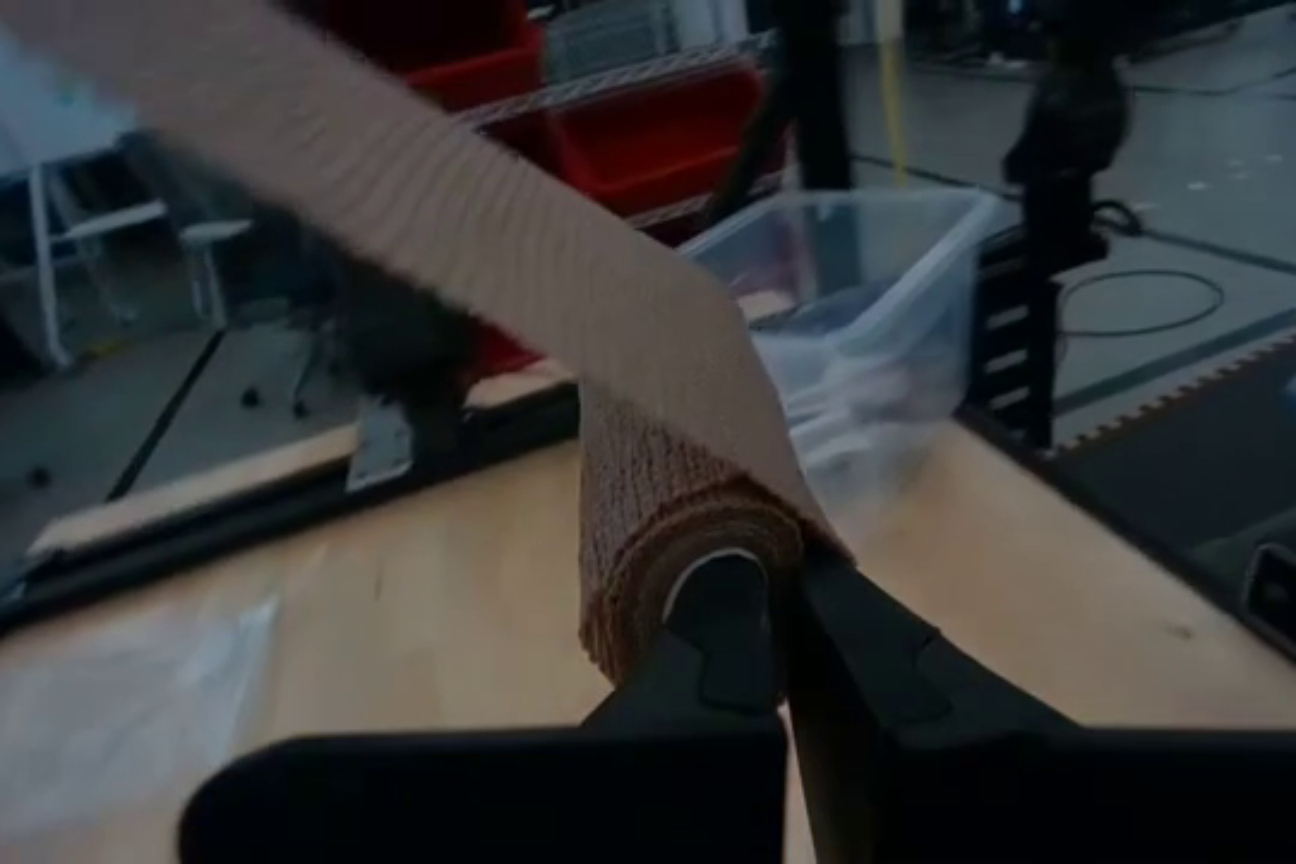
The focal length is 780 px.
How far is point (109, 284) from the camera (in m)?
4.412
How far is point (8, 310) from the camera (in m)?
4.185
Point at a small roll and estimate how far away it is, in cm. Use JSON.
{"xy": [675, 507], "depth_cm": 9.6}
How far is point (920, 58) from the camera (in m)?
5.826
